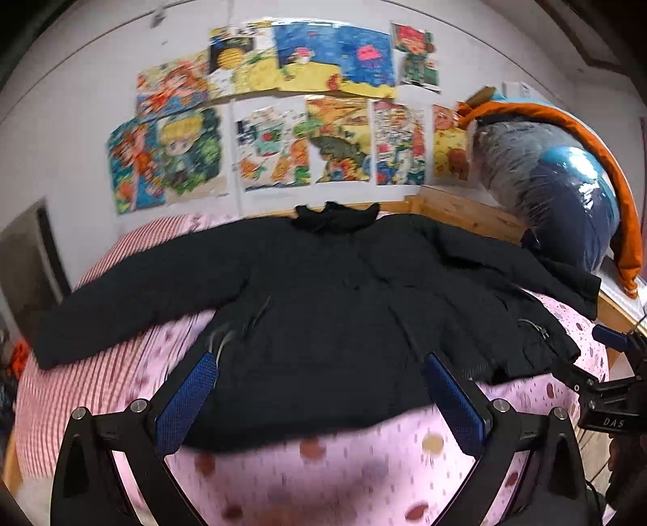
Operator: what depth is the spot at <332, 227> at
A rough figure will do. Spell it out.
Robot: Sixty-three centimetres
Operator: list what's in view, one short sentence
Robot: A black jacket on a bed with pink patterned bedding, colourful pictures on the wall, a stuffed plastic bag with orange fabric around it, and black gripper parts with blue pads.
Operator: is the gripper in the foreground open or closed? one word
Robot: Open
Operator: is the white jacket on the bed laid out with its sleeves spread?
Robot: Sleeves are spread, but it's black
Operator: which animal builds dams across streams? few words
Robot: The beaver
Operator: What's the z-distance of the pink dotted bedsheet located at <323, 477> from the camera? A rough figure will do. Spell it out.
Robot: Fourteen centimetres
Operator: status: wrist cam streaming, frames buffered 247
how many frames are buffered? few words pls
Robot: 247 frames
